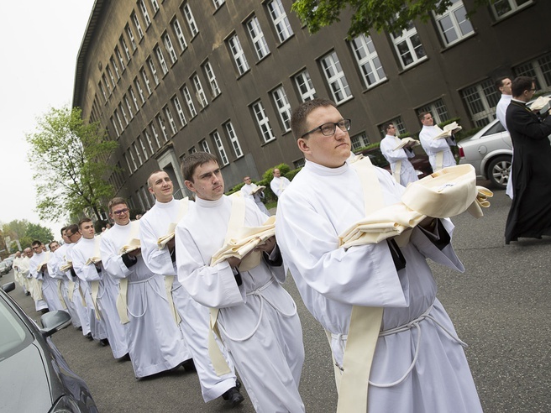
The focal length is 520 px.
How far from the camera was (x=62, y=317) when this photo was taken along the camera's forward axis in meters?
4.28

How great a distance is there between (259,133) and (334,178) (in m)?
25.3

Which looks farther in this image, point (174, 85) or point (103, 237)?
point (174, 85)

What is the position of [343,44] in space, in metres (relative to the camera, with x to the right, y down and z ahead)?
(2.67, -6.39, 20.63)

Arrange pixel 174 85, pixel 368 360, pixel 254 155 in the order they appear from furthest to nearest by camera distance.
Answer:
pixel 174 85
pixel 254 155
pixel 368 360

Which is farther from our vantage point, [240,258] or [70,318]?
[70,318]

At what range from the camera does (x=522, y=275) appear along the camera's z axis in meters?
5.61

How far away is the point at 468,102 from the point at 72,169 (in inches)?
1502

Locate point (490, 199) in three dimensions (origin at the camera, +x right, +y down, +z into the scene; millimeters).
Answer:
(4566, -152, 11095)

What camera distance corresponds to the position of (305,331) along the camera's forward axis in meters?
6.19

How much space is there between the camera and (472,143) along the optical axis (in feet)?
38.7

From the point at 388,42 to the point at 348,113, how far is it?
361 cm

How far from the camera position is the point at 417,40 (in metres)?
18.6

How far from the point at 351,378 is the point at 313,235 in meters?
0.67

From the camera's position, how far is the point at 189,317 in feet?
17.9

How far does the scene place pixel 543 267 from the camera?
5.66 m

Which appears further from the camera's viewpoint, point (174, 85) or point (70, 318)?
point (174, 85)

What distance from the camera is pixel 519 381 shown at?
3.49m

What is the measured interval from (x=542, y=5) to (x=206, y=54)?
18.3m

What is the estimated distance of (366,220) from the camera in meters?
2.10

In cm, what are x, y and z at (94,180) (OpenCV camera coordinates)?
(-1626, -238, 4702)

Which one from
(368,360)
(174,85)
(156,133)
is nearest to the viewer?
(368,360)

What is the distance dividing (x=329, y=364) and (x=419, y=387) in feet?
8.75
